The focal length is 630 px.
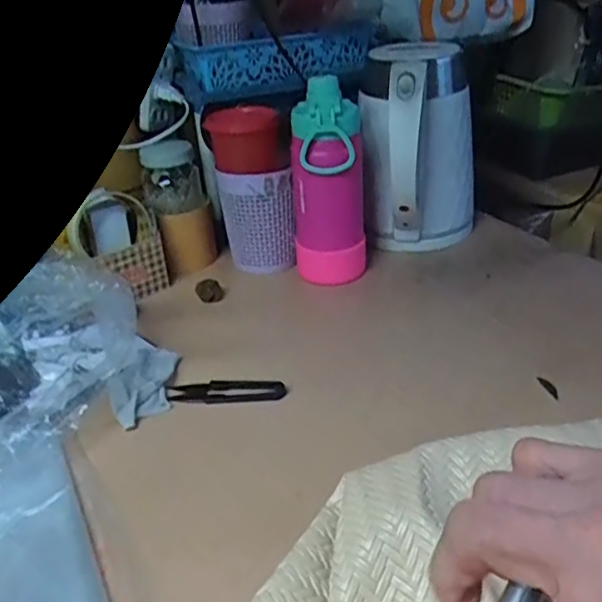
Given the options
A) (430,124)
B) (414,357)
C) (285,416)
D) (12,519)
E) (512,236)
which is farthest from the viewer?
(512,236)

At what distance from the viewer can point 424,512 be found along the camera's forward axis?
1.050 feet

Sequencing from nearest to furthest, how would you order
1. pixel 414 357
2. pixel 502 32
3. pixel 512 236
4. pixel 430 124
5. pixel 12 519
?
pixel 12 519 → pixel 414 357 → pixel 430 124 → pixel 512 236 → pixel 502 32

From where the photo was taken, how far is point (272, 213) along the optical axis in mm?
678

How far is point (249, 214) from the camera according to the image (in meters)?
0.681

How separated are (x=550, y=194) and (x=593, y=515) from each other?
0.808 meters

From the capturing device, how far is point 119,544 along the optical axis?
40.7 cm

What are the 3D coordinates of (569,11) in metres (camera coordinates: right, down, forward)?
(0.393, -0.425, 0.927)

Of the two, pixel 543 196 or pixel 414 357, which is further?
pixel 543 196

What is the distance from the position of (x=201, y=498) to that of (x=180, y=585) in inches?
2.75

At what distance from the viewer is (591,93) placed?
0.910 meters

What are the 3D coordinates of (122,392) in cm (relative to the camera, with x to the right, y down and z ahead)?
(-14.8, 7.6, 52.6)

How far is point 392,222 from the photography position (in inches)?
28.28

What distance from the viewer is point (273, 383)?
0.533m

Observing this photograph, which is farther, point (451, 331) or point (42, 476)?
point (451, 331)

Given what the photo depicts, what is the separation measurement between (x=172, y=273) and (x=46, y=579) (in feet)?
1.281

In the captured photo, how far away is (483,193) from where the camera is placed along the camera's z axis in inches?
38.73

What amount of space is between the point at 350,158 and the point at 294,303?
0.536 feet

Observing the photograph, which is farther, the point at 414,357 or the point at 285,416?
the point at 414,357

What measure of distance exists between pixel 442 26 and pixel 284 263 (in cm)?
37.8

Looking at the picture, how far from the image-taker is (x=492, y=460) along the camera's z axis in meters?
0.355

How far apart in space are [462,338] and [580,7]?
0.634 metres

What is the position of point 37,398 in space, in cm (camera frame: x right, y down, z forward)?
(-21.2, 7.9, 51.0)
